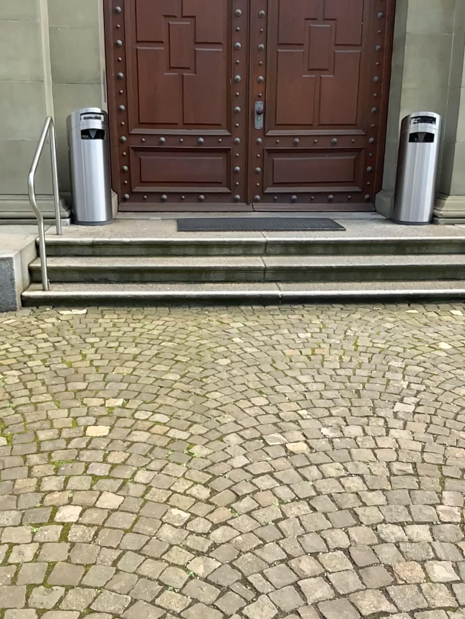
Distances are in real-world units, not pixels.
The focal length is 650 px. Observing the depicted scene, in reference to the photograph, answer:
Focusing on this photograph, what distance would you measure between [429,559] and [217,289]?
2.94 m

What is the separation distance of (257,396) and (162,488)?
0.92 metres

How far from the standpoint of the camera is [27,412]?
10.0ft

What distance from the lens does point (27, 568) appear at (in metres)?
2.04

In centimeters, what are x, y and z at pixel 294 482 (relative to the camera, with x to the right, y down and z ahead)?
(24, 67, 253)

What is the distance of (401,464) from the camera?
2.64m

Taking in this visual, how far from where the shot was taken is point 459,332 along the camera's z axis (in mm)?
4084

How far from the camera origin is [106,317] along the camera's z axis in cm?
449

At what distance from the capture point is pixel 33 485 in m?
2.47

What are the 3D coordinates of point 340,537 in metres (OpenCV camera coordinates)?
(0.36, 0.77, 2.20)

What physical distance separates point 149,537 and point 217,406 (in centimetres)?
104

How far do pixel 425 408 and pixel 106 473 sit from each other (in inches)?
59.9

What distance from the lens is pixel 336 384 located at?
11.2ft

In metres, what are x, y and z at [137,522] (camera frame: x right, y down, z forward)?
(-0.33, 0.74, 2.27)

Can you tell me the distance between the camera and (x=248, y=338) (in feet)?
13.3

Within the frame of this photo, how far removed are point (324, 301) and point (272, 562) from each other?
9.33 feet

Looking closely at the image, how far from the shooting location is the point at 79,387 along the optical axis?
3.34 m

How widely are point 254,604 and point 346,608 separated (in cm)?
27
